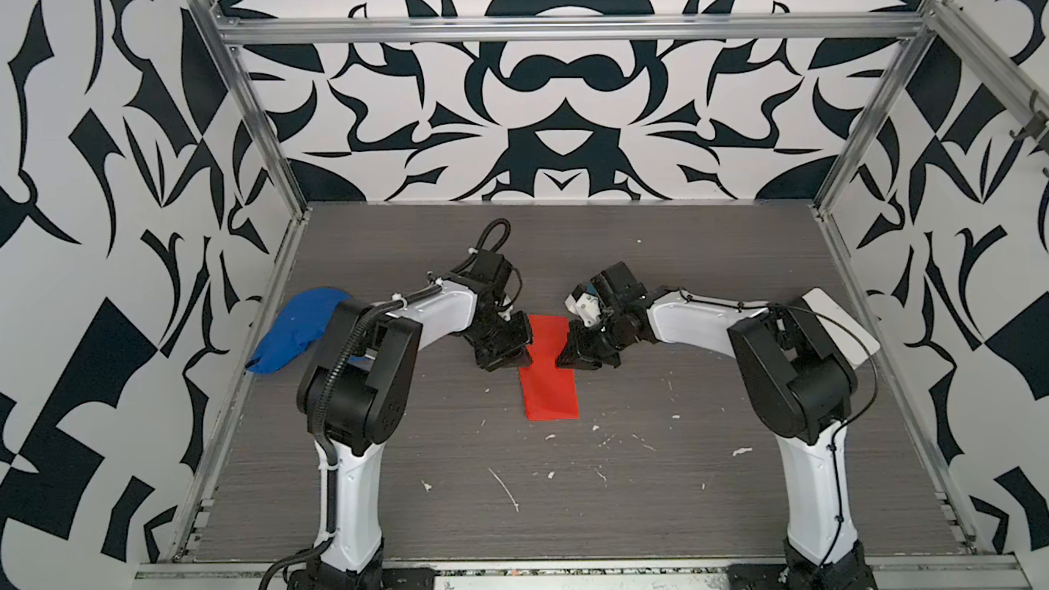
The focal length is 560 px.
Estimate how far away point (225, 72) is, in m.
0.999
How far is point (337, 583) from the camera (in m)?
0.644
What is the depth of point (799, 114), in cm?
113.1
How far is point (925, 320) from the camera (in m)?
0.977
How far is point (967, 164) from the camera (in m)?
0.879
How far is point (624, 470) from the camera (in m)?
0.870
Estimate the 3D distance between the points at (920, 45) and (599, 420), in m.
0.857
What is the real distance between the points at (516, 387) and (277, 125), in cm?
72.1
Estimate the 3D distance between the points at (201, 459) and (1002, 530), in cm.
124.7
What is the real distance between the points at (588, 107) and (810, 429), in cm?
74.7
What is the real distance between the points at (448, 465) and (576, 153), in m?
0.671
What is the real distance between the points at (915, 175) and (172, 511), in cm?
136.4
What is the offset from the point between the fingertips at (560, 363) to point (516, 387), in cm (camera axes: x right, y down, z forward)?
-7.6, 3.4, -3.3
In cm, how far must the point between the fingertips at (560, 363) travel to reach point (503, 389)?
11.1
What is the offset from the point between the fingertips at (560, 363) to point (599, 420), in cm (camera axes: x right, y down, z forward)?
6.3, 8.1, -6.8
